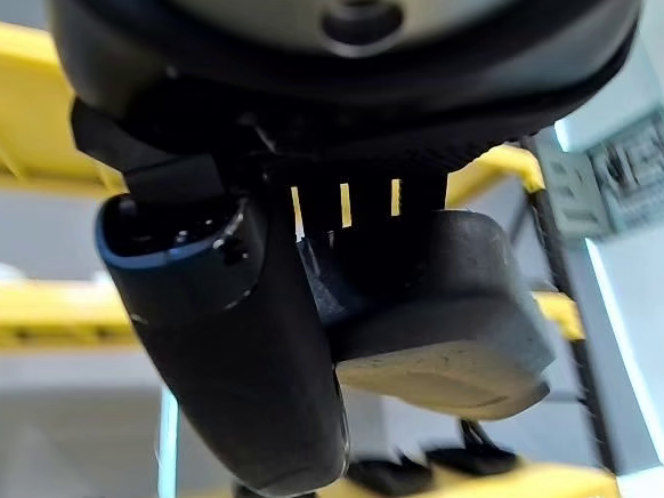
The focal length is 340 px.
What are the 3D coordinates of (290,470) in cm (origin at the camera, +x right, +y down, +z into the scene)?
(-1.1, 5.5, 8.3)

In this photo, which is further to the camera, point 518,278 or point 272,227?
point 518,278

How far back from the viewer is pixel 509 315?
0.088 meters

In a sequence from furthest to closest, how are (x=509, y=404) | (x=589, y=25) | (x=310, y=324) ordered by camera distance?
(x=509, y=404), (x=310, y=324), (x=589, y=25)

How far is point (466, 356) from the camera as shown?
0.086 metres

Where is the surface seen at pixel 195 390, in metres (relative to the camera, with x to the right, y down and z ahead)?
(-0.027, 0.028, 0.066)

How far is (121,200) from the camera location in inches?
2.46

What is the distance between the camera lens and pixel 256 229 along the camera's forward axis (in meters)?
0.062

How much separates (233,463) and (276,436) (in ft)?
0.044

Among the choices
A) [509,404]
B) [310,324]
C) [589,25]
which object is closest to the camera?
[589,25]

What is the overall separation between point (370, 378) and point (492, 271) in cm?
4.3

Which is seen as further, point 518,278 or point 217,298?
point 518,278

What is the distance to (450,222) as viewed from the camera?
0.101 m

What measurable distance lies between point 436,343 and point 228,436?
5.2 centimetres

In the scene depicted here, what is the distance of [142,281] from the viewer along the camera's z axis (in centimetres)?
5.6

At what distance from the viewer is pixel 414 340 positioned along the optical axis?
0.081m

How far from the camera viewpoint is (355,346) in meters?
0.082

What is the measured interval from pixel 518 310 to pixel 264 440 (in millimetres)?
72

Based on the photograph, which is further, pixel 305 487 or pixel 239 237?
pixel 305 487

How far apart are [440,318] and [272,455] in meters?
0.052

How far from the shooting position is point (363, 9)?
4.9cm

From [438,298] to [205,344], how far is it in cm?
5.4

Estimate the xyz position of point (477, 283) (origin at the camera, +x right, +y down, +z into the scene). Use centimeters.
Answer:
(3.7, 0.9, 8.6)
